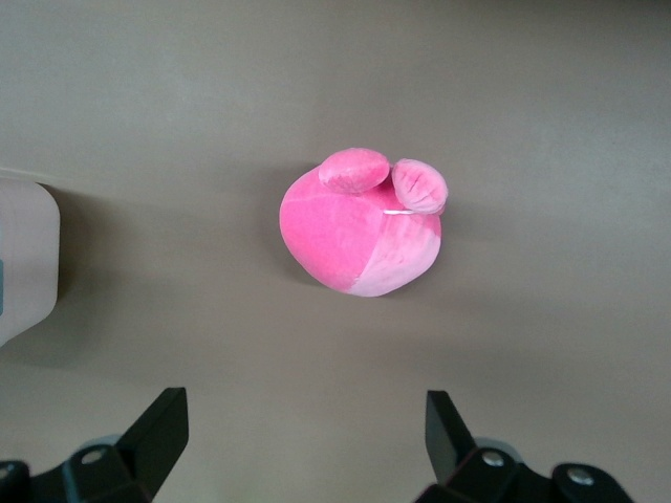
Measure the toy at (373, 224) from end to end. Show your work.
Actual size: about 17.9 cm
Edges: (281, 203), (439, 240)
Apparent size = sqrt((439 - 281)^2 + (240 - 203)^2) = 162 px
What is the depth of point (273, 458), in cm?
60.2
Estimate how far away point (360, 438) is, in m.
0.594
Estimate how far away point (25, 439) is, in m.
0.598
